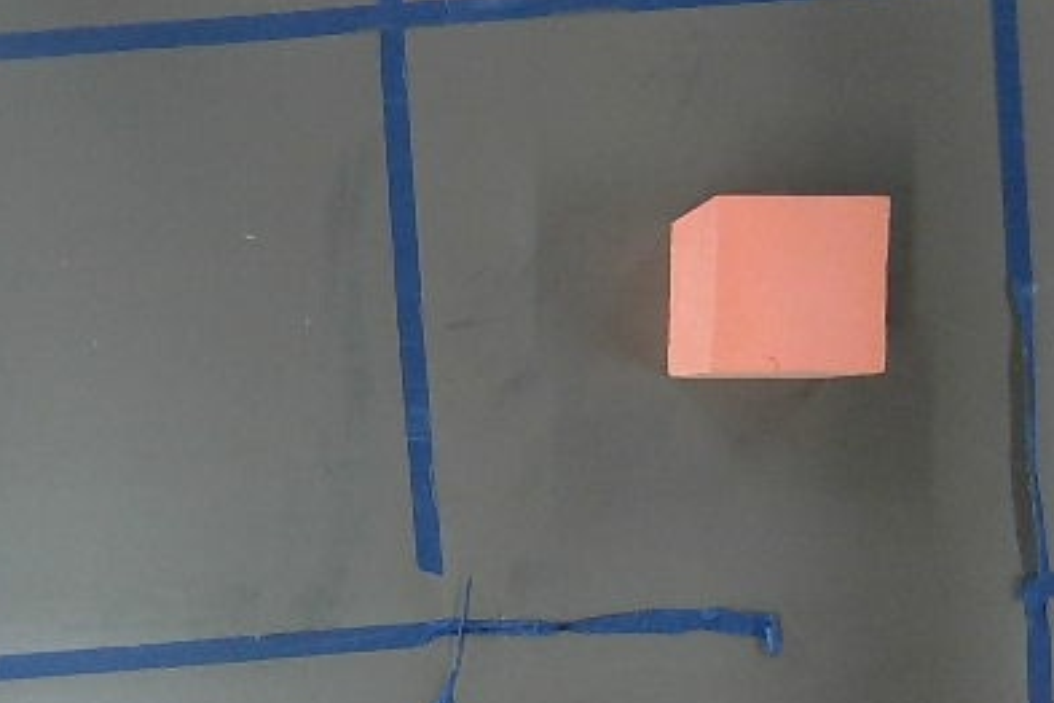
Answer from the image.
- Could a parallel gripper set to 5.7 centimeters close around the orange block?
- No
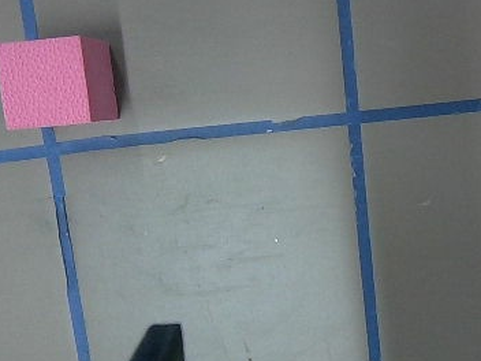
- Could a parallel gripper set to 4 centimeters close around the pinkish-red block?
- No
